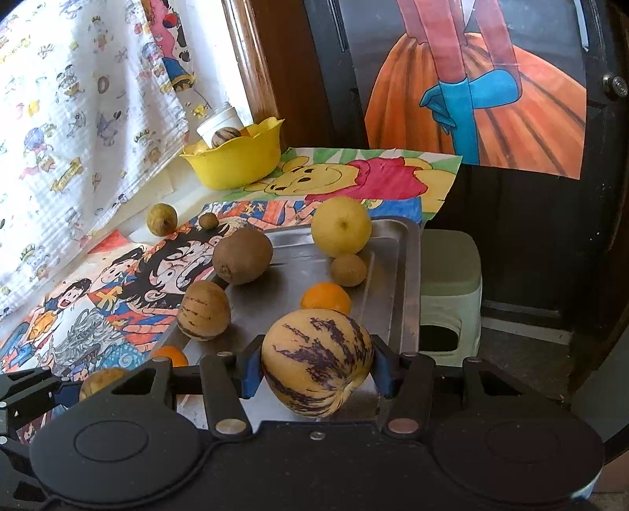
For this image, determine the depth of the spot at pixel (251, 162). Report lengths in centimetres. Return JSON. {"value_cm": 47.7}
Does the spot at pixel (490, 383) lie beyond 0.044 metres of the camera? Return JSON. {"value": true}
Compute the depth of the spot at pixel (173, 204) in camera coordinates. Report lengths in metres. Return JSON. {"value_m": 0.552}
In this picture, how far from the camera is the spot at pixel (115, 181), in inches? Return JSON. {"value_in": 16.8}
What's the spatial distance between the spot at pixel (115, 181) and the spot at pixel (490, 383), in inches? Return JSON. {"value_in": 23.0}
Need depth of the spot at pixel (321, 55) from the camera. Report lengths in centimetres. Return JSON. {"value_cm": 63.1}
